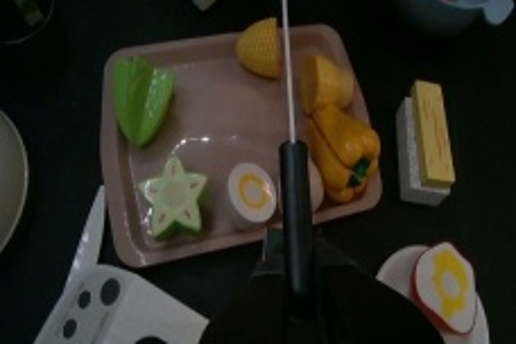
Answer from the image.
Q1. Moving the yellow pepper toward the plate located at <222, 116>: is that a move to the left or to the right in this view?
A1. left

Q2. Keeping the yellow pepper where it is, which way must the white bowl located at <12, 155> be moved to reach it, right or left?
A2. right

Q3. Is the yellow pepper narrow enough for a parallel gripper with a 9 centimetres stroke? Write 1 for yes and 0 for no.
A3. 1

